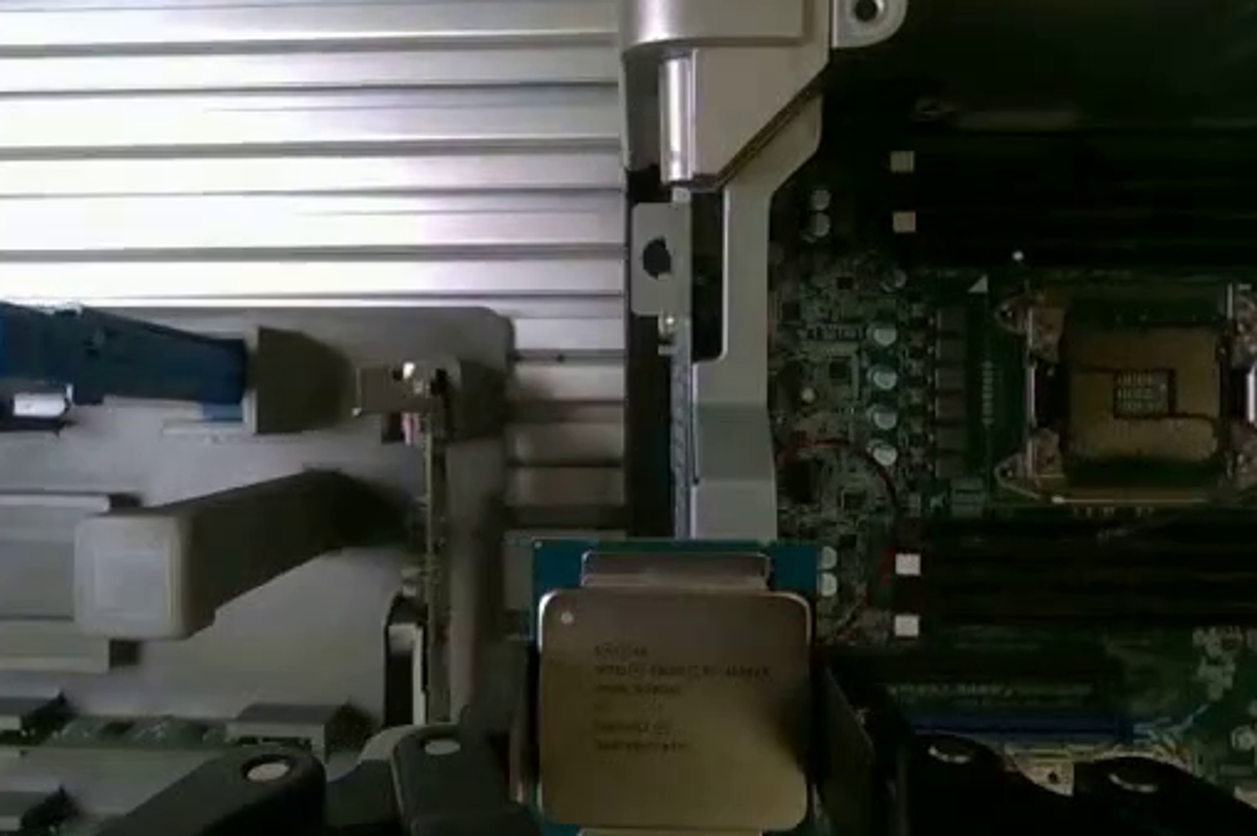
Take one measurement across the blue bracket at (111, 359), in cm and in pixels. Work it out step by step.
True span ~ 2.0 cm
Edges: (109, 394), (115, 315)
Apparent span = sqrt((115 - 109)**2 + (394 - 315)**2) = 79 px
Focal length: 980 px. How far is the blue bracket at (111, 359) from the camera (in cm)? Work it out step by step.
Depth = focal length * true span / apparent span = 980 * 2.0 / 79 = 24.8 cm
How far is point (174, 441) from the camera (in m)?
0.365
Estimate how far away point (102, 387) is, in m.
0.244
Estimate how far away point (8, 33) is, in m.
0.375
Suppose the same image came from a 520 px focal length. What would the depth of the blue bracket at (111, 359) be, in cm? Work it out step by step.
Depth = focal length * true span / apparent span = 520 * 2.0 / 79 = 13.2 cm
